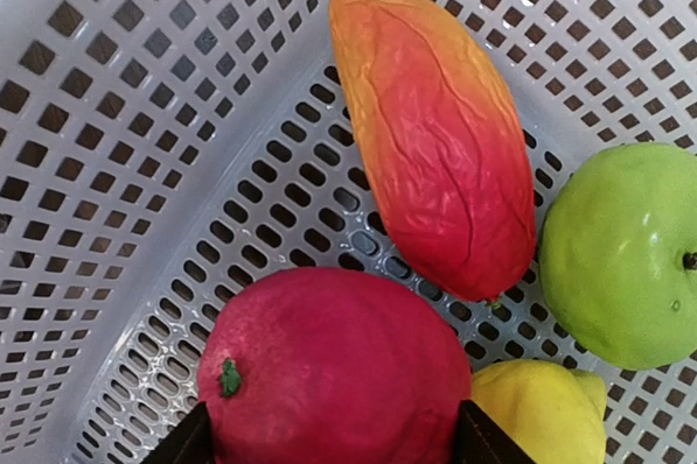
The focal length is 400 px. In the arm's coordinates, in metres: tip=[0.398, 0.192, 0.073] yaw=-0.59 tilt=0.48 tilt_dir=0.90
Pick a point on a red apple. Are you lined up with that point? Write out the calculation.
Red apple: pixel (335, 374)
Where the gripper would land: (335, 426)
Offset right in the image: about 0.000 m
Offset up in the image: about 0.022 m
Image right, in the arm's axes = (cos(yaw), sin(yaw)) = (cos(-0.59), sin(-0.59)) = (0.831, -0.556)
Image up, in the arm's axes = (-sin(yaw), cos(yaw)) = (0.556, 0.831)
Move = offset right * image right + offset up * image up = 0.000 * (0.831, -0.556) + 0.022 * (0.556, 0.831) = (0.012, 0.018) m
Target = tip + move = (0.398, 0.192) + (0.012, 0.018) = (0.410, 0.210) m
Length of the move = sqrt(0.012^2 + 0.018^2) = 0.022 m
Lined up (within 0.02 m)? 0.022 >= 0.02, so no
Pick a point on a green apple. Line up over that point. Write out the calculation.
Green apple: pixel (621, 252)
Where the gripper would land: (335, 426)
Offset right in the image: about 0.079 m
Offset up in the image: about 0.042 m
Image right, in the arm's axes = (cos(yaw), sin(yaw)) = (cos(-0.59), sin(-0.59)) = (0.831, -0.556)
Image up, in the arm's axes = (-sin(yaw), cos(yaw)) = (0.556, 0.831)
Move = offset right * image right + offset up * image up = 0.079 * (0.831, -0.556) + 0.042 * (0.556, 0.831) = (0.089, -0.009) m
Target = tip + move = (0.398, 0.192) + (0.089, -0.009) = (0.487, 0.183) m
Length of the move = sqrt(0.089^2 + (-0.009)^2) = 0.089 m
Lined up already (within 0.02 m)? 0.089 >= 0.02, so no
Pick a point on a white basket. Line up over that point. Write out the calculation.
White basket: pixel (67, 170)
Where the gripper would land: (335, 426)
Offset right in the image: about -0.069 m
Offset up in the image: about 0.067 m
Image right, in the arm's axes = (cos(yaw), sin(yaw)) = (cos(-0.59), sin(-0.59)) = (0.831, -0.556)
Image up, in the arm's axes = (-sin(yaw), cos(yaw)) = (0.556, 0.831)
Move = offset right * image right + offset up * image up = -0.069 * (0.831, -0.556) + 0.067 * (0.556, 0.831) = (-0.020, 0.094) m
Target = tip + move = (0.398, 0.192) + (-0.020, 0.094) = (0.378, 0.286) m
Length of the move = sqrt((-0.020)^2 + 0.094^2) = 0.096 m
Lined up already (within 0.02 m)? 0.096 >= 0.02, so no
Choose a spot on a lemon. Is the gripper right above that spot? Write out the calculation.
Lemon: pixel (534, 427)
Where the gripper would land: (335, 426)
Offset right in the image: about 0.057 m
Offset up in the image: about -0.008 m
Image right, in the arm's axes = (cos(yaw), sin(yaw)) = (cos(-0.59), sin(-0.59)) = (0.831, -0.556)
Image up, in the arm's axes = (-sin(yaw), cos(yaw)) = (0.556, 0.831)
Move = offset right * image right + offset up * image up = 0.057 * (0.831, -0.556) + (-0.008) * (0.556, 0.831) = (0.043, -0.038) m
Target = tip + move = (0.398, 0.192) + (0.043, -0.038) = (0.441, 0.154) m
Length of the move = sqrt(0.043^2 + (-0.038)^2) = 0.057 m
Lined up (within 0.02 m)? 0.057 >= 0.02, so no
